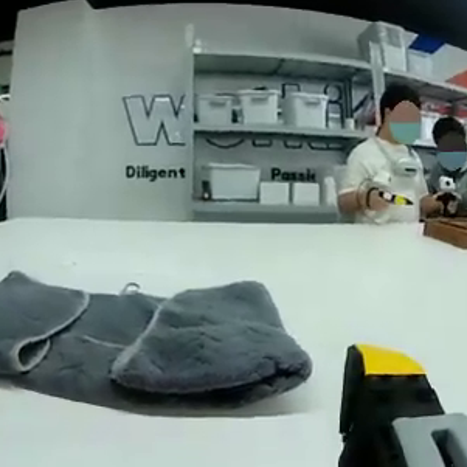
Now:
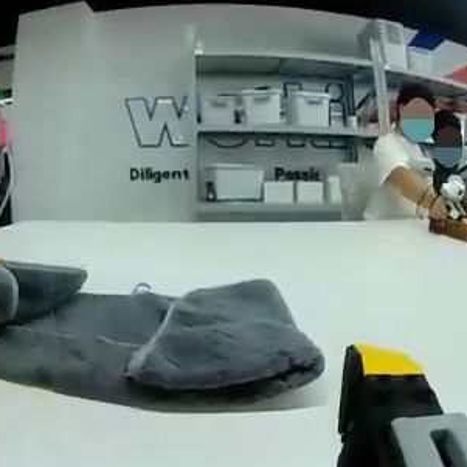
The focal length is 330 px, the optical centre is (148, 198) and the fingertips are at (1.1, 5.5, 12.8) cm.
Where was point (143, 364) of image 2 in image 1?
[126, 366]
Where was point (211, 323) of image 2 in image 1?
[198, 325]
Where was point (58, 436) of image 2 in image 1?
[42, 438]
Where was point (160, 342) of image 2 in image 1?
[145, 343]
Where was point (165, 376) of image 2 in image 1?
[148, 379]
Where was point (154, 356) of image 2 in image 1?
[138, 358]
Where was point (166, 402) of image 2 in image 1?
[151, 405]
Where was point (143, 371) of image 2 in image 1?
[126, 373]
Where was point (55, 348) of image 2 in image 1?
[41, 348]
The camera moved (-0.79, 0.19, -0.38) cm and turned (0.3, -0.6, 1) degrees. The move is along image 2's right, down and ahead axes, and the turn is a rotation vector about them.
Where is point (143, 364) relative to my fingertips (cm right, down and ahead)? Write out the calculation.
Match in image 1: (126, 366)
Lens distortion: significant, but it mostly cancels in the depth
Corrected for the turn = (126, 366) rotated by (-0.3, 0.6, -1) degrees = (132, 368)
Disparity in x = 132 − 143 = -11 px
Pixels from centre = 132 − 148 = -16 px
Depth = (focal length × move right − pixels from centre × move ahead) / disparity = (330 × (-0.79) − (-16) × (-0.38)) / (-11) = (-260.7 − 6.08) / (-11) = -266.78 / (-11) = 24.3 cm
Right of the camera ≈ -0.4 cm
Down from the camera ≈ 13.4 cm
Offset = (right, down, depth) − fingertips = (-0.4, 13.4, 24.3) − (1.1, 5.5, 12.8) = (-1.5, 7.9, 11.5) cm
Between the fingers? no
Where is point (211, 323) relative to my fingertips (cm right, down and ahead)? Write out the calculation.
Match in image 1: (198, 325)
Lens distortion: small
Corrected for the turn = (198, 325) rotated by (-0.3, 0.6, -1) degrees = (204, 326)
Disparity in x = 204 − 211 = -7 px, too small to triangulate
Estimated depth ≈ 34.1 cm
Right of the camera ≈ 7.0 cm
Down from the camera ≈ 13.8 cm
Offset = (right, down, depth) − fingertips = (7.0, 13.8, 34.1) − (1.1, 5.5, 12.8) = (5.9, 8.3, 21.3) cm
Between the fingers? no
